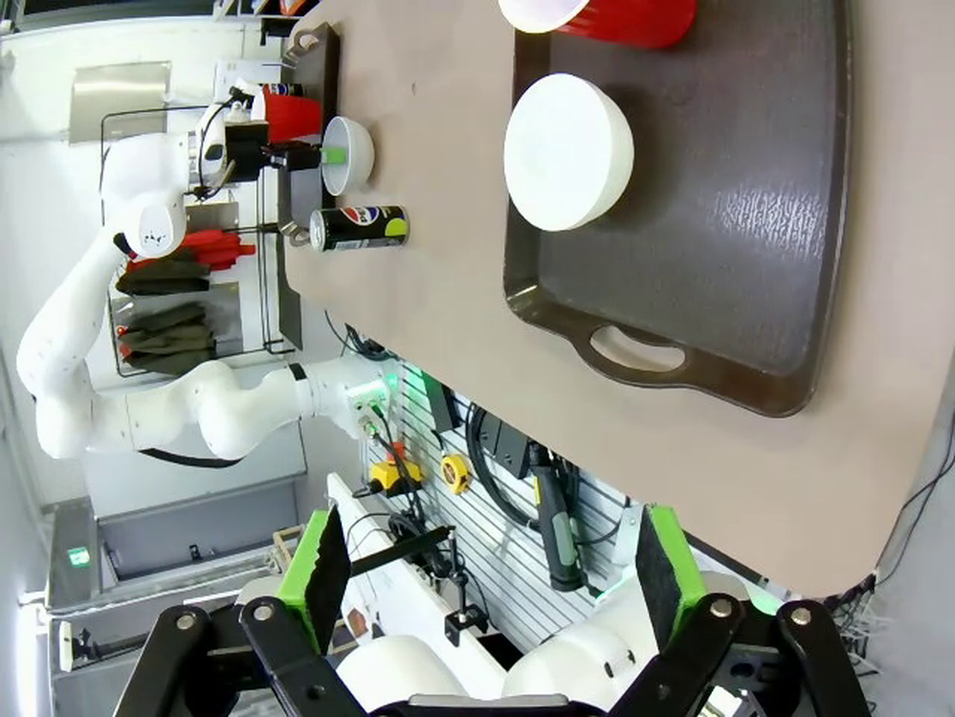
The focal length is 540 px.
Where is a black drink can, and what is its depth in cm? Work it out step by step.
Position in the image: (352, 227)
Opposite edges: (358, 208), (360, 249)
Size in pixels = √((360 − 358)² + (249 − 208)²) = 41 px
Real size ≈ 5.0 cm
Depth = focal length × real size / size in pixels = 540 × 5.0 / 41 = 65.9 cm
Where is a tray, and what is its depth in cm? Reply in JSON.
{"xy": [711, 262], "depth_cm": 33.3}
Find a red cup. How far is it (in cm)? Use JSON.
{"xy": [642, 23], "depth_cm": 27.4}
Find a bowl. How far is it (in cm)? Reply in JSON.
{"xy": [569, 142], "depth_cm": 34.2}
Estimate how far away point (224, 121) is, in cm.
59.8
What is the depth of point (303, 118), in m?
0.84
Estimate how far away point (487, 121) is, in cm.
49.7
